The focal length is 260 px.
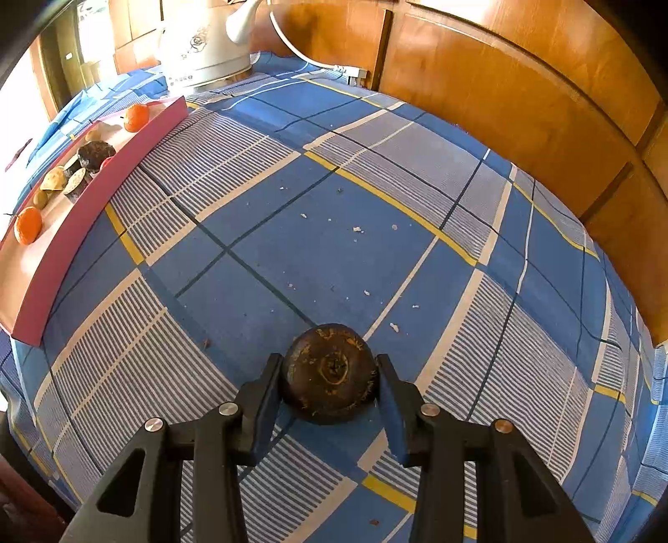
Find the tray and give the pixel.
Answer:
(84, 208)

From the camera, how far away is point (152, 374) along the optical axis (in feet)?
0.352

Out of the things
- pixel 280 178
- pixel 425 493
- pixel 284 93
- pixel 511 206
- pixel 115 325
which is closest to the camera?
pixel 425 493

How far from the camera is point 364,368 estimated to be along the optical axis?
0.344 feet

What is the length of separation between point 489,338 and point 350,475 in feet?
0.380

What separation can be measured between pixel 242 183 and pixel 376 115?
185 millimetres

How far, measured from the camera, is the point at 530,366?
0.132 meters

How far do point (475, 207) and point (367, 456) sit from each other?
0.676 ft

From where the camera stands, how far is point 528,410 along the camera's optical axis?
0.118 meters

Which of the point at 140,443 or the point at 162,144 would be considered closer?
the point at 140,443

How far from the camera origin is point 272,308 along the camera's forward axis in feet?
0.439

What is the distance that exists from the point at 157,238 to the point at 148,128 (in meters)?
0.138

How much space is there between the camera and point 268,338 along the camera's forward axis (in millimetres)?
126

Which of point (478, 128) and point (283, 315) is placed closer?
point (283, 315)

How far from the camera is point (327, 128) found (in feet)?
0.710

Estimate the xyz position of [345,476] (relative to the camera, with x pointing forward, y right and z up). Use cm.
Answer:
(9.8, 0.8, -8.7)

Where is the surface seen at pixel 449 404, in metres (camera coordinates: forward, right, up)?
(0.119, 0.066, -0.061)

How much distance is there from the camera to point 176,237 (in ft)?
0.478

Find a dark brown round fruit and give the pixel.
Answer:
(329, 374)
